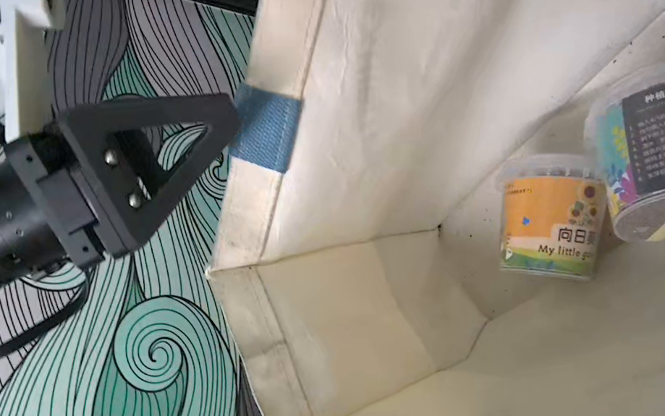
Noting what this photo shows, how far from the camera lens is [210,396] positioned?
2.540 feet

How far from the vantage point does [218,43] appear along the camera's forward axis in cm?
86.2

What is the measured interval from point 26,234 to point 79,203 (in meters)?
0.040

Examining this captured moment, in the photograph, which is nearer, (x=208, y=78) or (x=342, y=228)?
(x=342, y=228)

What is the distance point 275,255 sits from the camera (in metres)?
0.306

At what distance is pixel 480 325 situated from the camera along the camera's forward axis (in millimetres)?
403

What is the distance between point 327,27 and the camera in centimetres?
25.8

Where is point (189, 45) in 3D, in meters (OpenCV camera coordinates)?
(-0.243, -0.249, 0.833)

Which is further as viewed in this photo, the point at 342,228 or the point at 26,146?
the point at 342,228

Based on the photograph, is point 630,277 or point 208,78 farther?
point 208,78

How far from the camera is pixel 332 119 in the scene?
0.926 feet

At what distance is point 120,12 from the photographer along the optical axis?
30.76 inches

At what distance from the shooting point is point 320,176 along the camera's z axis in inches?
11.70

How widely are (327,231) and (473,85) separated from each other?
13.0 cm

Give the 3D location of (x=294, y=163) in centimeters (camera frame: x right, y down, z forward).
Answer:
(-2.2, -2.2, 28.1)

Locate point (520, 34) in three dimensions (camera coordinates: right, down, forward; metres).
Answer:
(0.112, -0.096, 0.326)

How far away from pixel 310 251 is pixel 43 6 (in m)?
0.198

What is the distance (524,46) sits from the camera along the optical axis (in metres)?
0.335

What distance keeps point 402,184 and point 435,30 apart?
104mm

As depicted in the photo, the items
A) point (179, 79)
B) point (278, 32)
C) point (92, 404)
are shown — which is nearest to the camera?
point (278, 32)

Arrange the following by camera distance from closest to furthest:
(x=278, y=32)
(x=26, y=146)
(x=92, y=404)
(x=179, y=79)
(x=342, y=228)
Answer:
(x=26, y=146)
(x=278, y=32)
(x=342, y=228)
(x=92, y=404)
(x=179, y=79)

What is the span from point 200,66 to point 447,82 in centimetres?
61.2

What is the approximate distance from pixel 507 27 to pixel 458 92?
4.3 cm
